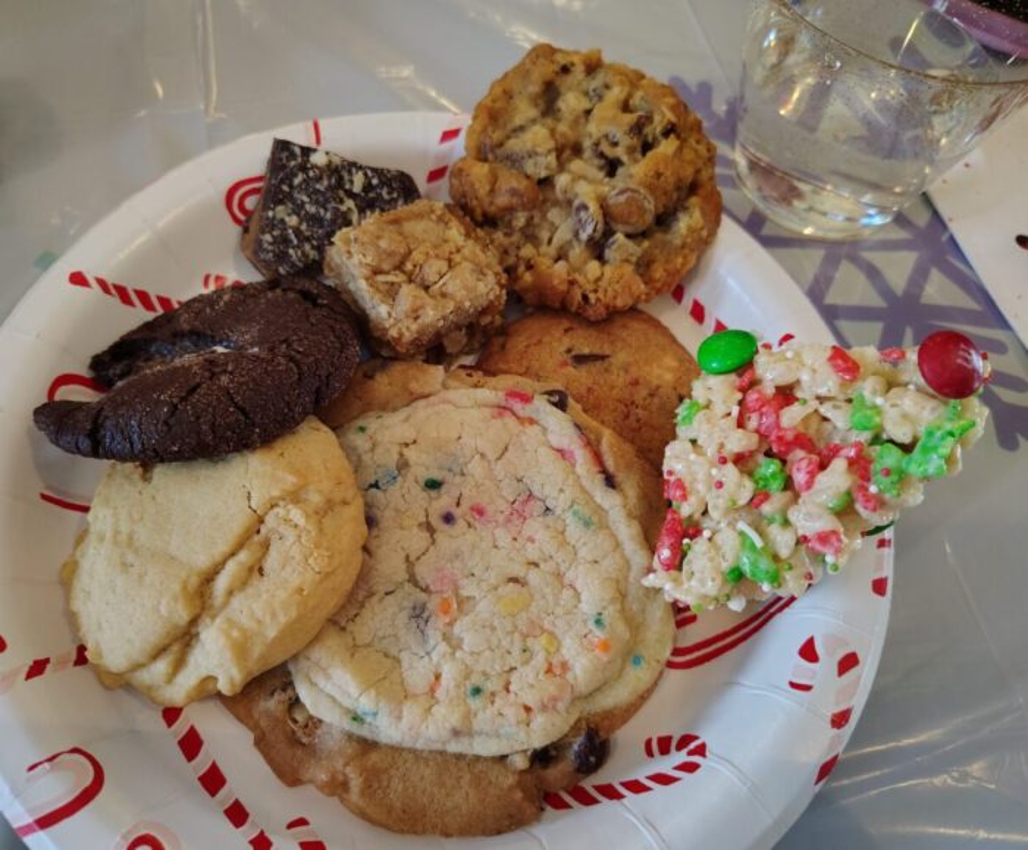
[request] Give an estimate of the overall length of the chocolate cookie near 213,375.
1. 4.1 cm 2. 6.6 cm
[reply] 2
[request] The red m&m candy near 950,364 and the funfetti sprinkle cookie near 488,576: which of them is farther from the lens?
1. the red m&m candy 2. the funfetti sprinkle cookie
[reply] 2
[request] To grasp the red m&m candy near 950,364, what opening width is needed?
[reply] 1.3 cm
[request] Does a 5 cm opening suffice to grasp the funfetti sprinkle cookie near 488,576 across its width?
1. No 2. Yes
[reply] 1
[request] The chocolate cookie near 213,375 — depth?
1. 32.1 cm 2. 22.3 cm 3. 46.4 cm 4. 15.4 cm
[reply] 2
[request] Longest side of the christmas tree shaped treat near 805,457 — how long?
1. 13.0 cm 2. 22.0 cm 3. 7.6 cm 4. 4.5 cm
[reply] 3
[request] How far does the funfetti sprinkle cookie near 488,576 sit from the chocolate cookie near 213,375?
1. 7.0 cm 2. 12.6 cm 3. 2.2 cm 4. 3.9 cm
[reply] 1
